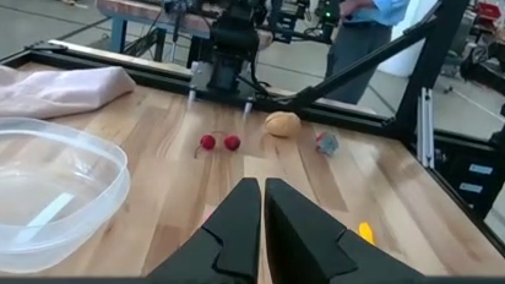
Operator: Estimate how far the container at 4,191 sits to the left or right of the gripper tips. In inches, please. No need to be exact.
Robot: 9 to the left
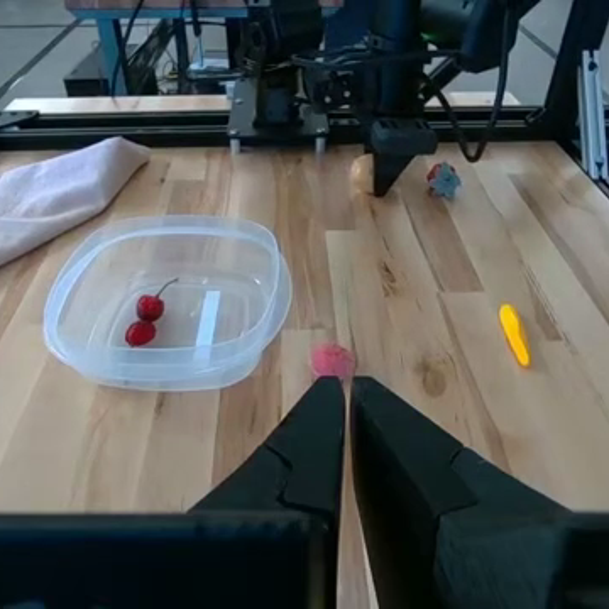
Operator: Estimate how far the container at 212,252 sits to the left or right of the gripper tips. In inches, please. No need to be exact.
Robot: 4 to the left
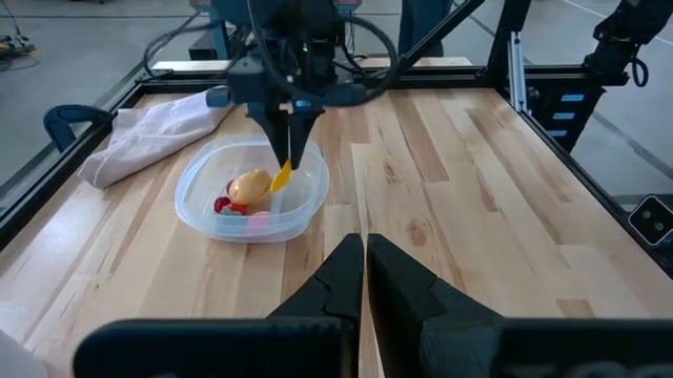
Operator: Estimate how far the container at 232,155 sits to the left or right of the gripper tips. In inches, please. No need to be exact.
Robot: 7 to the left
